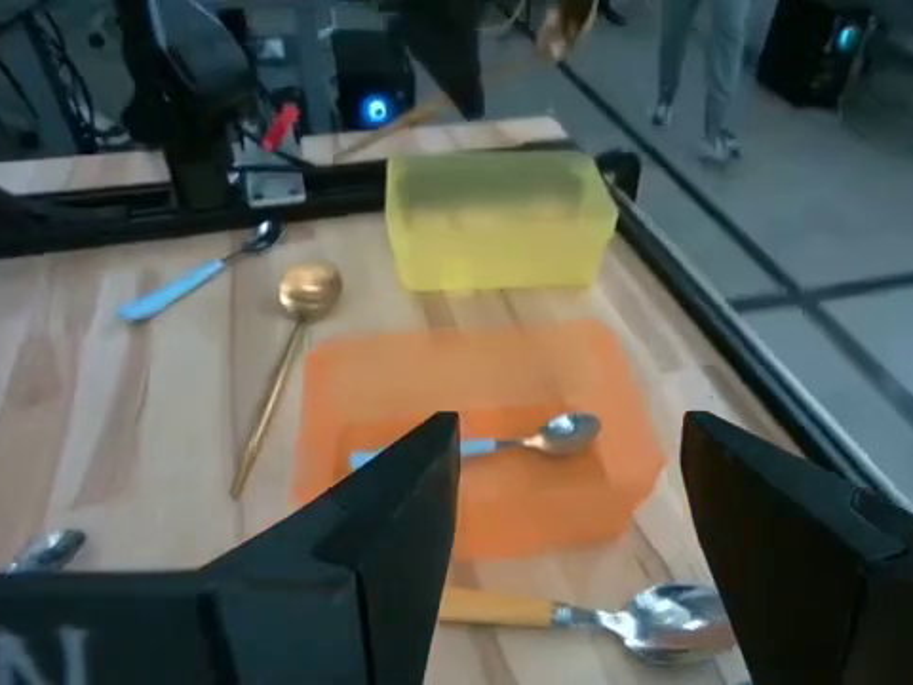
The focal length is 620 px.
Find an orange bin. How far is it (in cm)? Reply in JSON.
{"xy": [512, 377], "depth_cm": 42.5}
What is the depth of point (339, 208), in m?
0.591
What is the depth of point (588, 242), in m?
0.502
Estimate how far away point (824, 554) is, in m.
0.066
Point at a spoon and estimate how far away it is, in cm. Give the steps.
Position in the image: (156, 301)
Endpoints: (125, 319), (282, 225)
Apparent size = sqrt((282 - 125)^2 + (319 - 225)^2) = 183 px
Real size ≈ 15.4 cm
Depth = focal length * real size / apparent size = 620 * 15.4 / 183 = 52.2 cm
